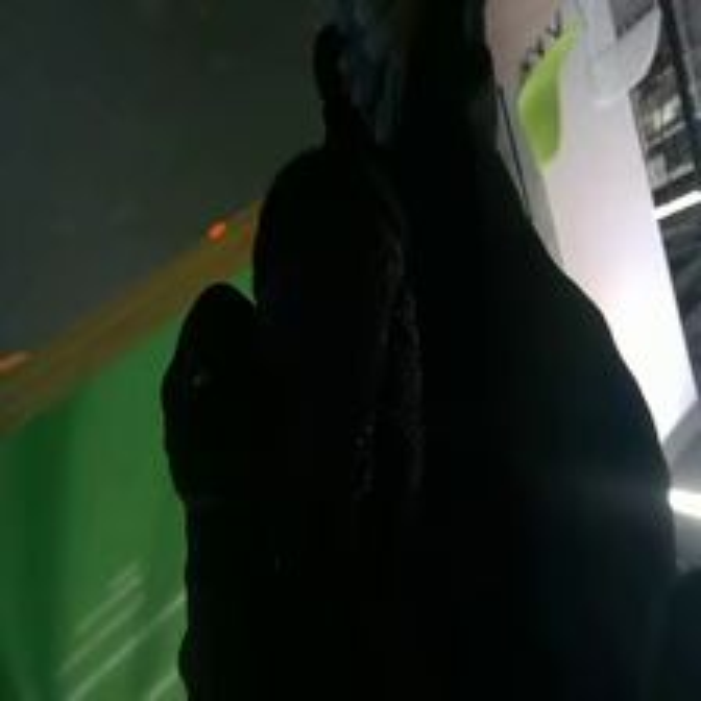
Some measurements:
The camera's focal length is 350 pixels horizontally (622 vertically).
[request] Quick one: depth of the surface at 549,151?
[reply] 2533 mm
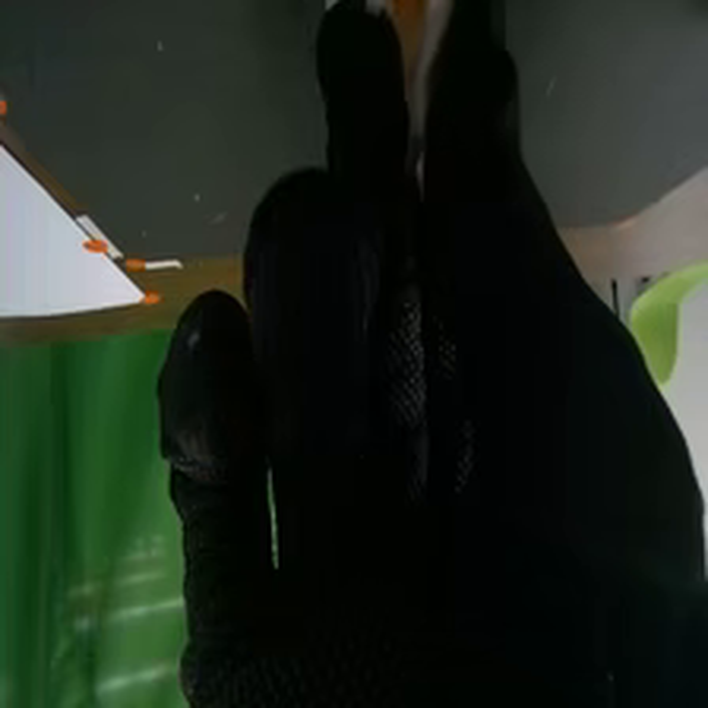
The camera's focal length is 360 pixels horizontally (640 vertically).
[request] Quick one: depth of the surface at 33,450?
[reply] 1084 mm
